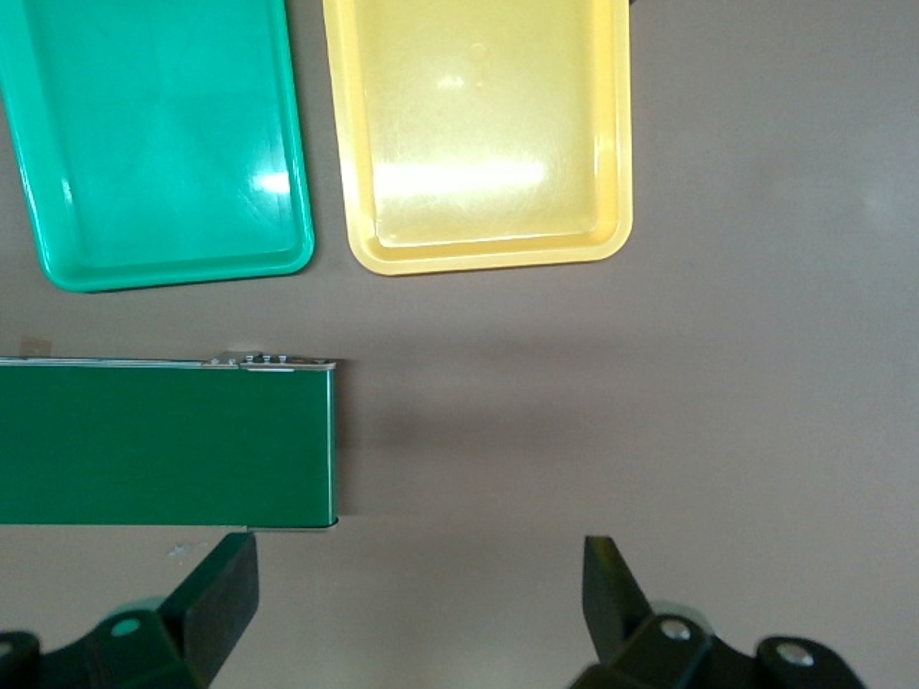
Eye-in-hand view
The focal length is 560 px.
Which gripper side, left or right, should face away from the long dark-green conveyor belt at <160, 447> for a sideways push, as the camera sees it?
Right.
If the image were mistakenly rotated 180 degrees, which side of centre would the long dark-green conveyor belt at <160, 447> land on, right or left?
Right.
